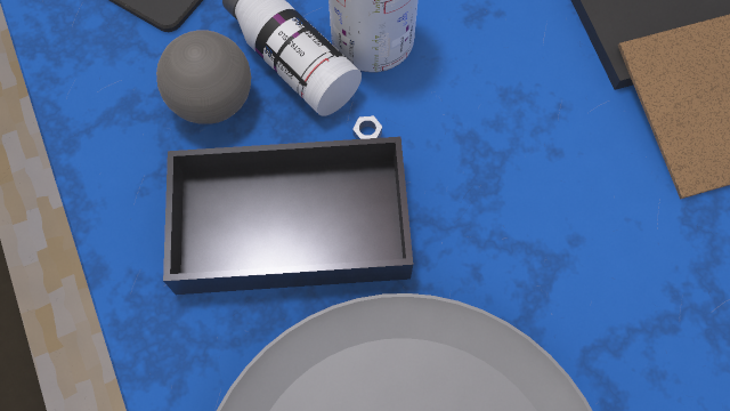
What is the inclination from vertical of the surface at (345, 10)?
about 0°
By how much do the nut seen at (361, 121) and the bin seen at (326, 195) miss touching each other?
about 1 centimeter
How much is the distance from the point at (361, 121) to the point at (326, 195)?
about 6 centimeters
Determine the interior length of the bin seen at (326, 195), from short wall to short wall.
about 16 centimeters
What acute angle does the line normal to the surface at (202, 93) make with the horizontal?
about 39°
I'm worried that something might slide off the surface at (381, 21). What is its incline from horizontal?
about 90°
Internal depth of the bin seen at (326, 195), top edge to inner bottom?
about 3 centimeters
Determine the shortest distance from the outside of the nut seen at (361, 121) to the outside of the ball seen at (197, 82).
about 8 centimeters
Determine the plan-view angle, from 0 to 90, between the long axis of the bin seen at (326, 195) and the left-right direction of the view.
about 4°
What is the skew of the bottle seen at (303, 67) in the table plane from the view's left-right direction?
about 48°
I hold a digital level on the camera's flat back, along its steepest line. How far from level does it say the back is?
about 22°
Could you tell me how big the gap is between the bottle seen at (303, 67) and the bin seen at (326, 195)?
about 3 centimeters
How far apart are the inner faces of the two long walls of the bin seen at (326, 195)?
about 9 centimeters
